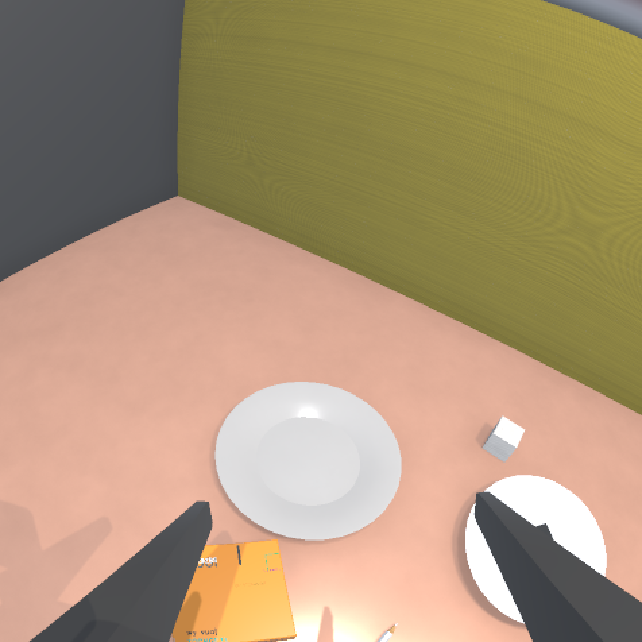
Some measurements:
Q1. Please give the three-axis offset from the jaws to the plate near (537, 509). Measure in m. Number only. Positive means right and up and forward.
A1. (0.224, -0.170, 0.246)

Q2. Distance between end-effector fingertips and the block near (503, 439)? Measure in m. Number only.
A2. 0.363

Q3. Would the plate near (308, 460) remain out ahead of the end effector after it moves 0.65 m forward?
A3. no

Q4. Work out how far the gripper fingertips are from the box near (236, 598). Measure in m. Number only.
A4. 0.223

Q5. How much lateral travel brings the tool tip in line with the spot at (362, 607)? Measure in m. Number only. Positive means right.
A5. 0.019

Q6. How should the TCP move, along its own three axes, to reach the spot at (324, 588)? Measure in m. Number only. Positive means right and up and forward.
A6. (-0.014, -0.187, 0.164)

